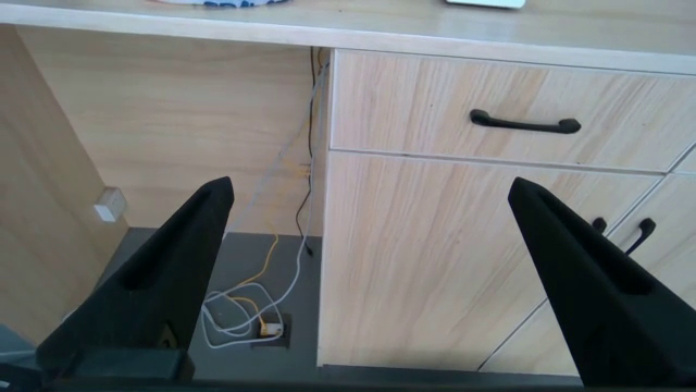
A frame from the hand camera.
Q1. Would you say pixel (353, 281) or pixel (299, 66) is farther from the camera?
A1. pixel (299, 66)

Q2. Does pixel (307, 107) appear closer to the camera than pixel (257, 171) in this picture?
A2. yes

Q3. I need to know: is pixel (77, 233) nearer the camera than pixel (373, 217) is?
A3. no

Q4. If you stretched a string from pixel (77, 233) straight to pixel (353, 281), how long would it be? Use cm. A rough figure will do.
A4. 91 centimeters

